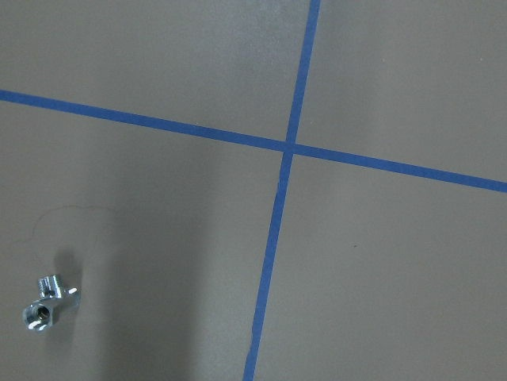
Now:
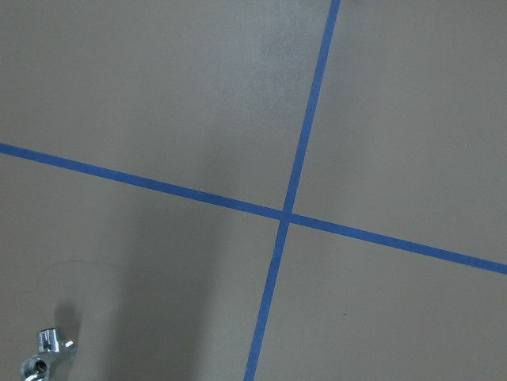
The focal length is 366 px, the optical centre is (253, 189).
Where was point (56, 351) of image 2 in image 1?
[59, 297]
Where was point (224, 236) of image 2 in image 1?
[224, 171]
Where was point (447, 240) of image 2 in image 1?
[463, 163]
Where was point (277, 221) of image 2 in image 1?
[280, 153]
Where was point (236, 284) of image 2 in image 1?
[240, 221]
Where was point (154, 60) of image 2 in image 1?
out of view
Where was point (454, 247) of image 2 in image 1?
[470, 170]
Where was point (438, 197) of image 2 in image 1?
[452, 117]
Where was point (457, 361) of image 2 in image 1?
[473, 286]
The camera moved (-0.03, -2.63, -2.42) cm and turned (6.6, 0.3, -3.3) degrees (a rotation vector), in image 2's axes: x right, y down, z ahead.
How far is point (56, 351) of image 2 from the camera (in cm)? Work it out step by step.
In image 1: (59, 297)
Lens distortion: small
With the camera's turn undone = (59, 297) rotated by (-6.6, -0.3, 3.3) degrees = (41, 333)
Shift in y = 333 − 351 = -18 px
Pixels from centre = 333 − 189 = 144 px
Depth = (focal length × move down − pixels from centre × move ahead) / shift = (366 × (-2.63) − 144 × (-2.42)) / (-18) = (-962.58 − (-348.48)) / (-18) = -614.1 / (-18) = 34.1 cm
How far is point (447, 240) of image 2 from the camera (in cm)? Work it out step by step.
In image 1: (463, 163)
Lens distortion: small
With the camera's turn undone = (463, 163) rotated by (-6.6, -0.3, 3.3) degrees = (460, 217)
Shift in y = 217 − 240 = -23 px
Pixels from centre = 217 − 189 = 28 px
Depth = (focal length × move down − pixels from centre × move ahead) / shift = (366 × (-2.63) − 28 × (-2.42)) / (-23) = (-962.58 − (-67.76)) / (-23) = -894.82 / (-23) = 38.9 cm
